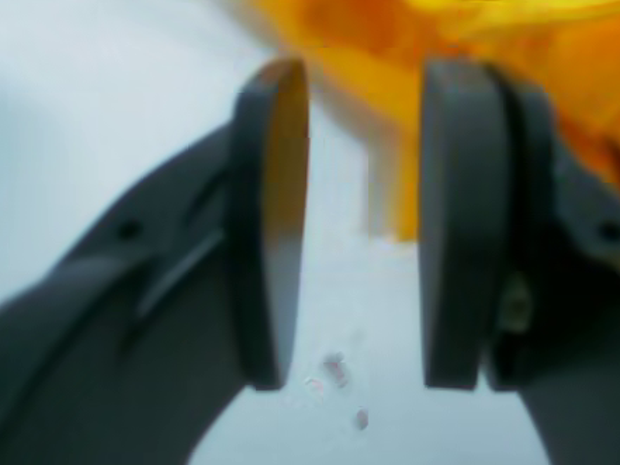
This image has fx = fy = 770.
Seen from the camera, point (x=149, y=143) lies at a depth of 0.218 meters.
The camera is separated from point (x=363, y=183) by 0.221 meters.
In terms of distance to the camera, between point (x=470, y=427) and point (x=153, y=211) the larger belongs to point (x=470, y=427).
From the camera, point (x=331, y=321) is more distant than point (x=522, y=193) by 0.131 meters.
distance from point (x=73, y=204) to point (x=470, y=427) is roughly 0.128 meters
